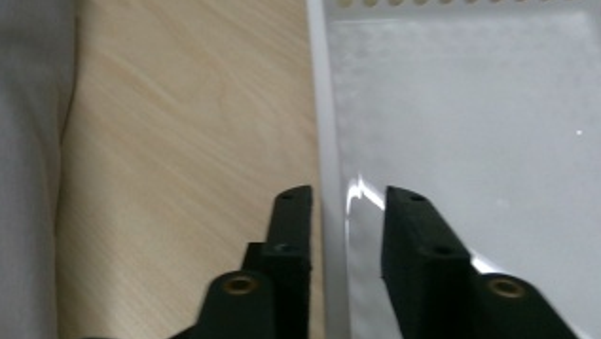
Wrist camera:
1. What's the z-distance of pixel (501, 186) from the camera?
19.4 cm
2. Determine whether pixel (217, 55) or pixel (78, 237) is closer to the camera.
Pixel (78, 237)
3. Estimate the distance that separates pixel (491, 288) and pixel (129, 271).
15.0 cm
